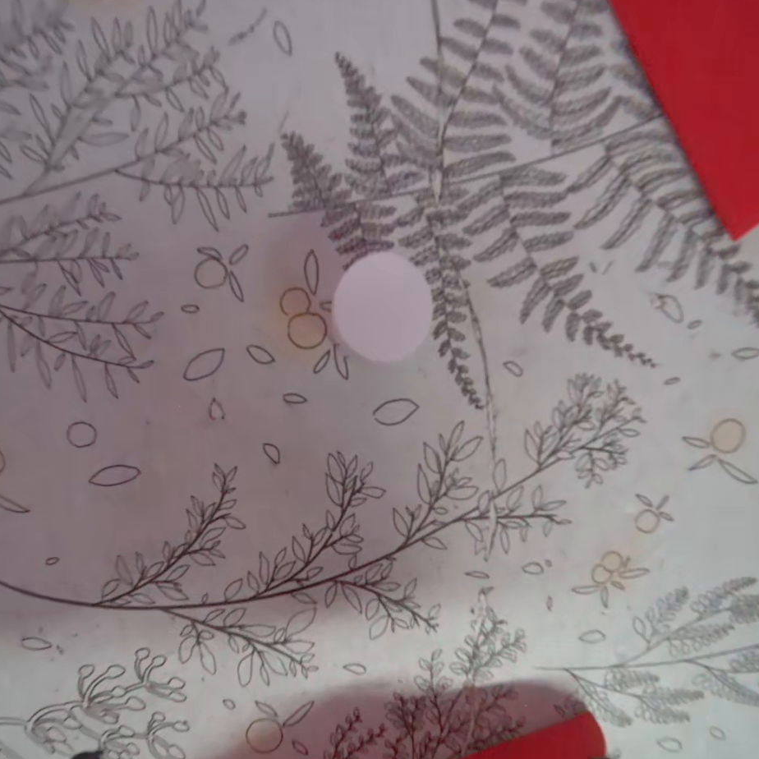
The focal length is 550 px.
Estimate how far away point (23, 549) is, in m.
0.127
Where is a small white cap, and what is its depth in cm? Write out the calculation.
Position in the image: (379, 296)
Opposite edges: (333, 306), (431, 306)
Apparent size = 431 - 333 = 98 px
Real size ~ 1.8 cm
Distance from the camera = focal length * real size / apparent size = 550 * 1.8 / 98 = 10.1 cm
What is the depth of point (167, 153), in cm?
11.7
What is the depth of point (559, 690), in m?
0.141
